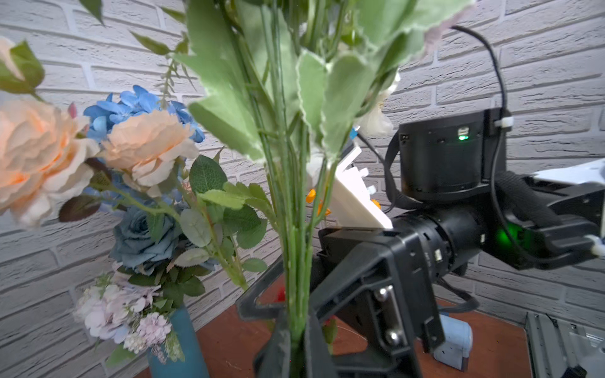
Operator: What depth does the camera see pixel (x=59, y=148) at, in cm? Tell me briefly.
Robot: Pixel (x=59, y=148) appears at a camera distance of 14 cm.
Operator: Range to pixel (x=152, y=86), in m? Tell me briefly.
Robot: From where the picture was taken, pixel (x=152, y=86) is about 0.52 m away.
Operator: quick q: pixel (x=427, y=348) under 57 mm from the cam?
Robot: nope
